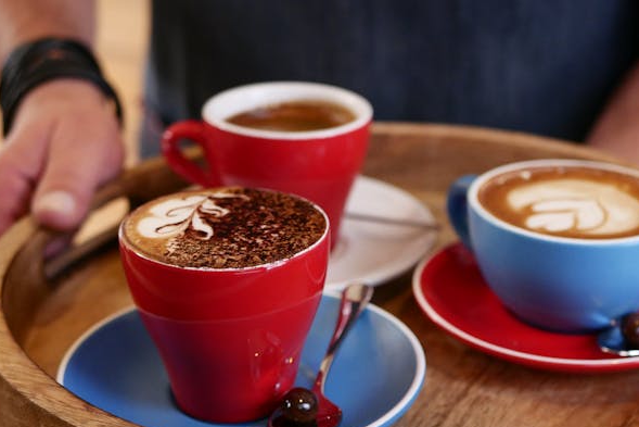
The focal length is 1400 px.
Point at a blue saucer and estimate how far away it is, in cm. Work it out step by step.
Pixel: (350, 382)
Edge pixels: (58, 379), (422, 382)
Apparent span = √((422 - 58)² + (382 - 379)²) = 364 px
Physical span ≈ 14.7 cm
Distance from the camera = focal length · physical span / apparent span = 1400 · 14.7 / 364 = 56.5 cm
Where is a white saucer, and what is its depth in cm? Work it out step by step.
Pixel: (379, 238)
Edge pixels: (337, 289), (411, 195)
Apparent span = √((411 - 337)² + (289 - 195)²) = 120 px
Physical span ≈ 5.9 cm
Distance from the camera = focal length · physical span / apparent span = 1400 · 5.9 / 120 = 68.8 cm
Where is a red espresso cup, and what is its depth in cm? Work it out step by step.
Pixel: (226, 302)
Edge pixels: (187, 191), (260, 415)
Apparent span = √((260 - 187)² + (415 - 191)²) = 236 px
Physical span ≈ 9.0 cm
Distance from the camera = focal length · physical span / apparent span = 1400 · 9.0 / 236 = 53.4 cm
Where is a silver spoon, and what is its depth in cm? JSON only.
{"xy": [314, 402], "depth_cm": 53.5}
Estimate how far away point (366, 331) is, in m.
0.592
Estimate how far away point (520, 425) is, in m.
0.563
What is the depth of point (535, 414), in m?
0.569
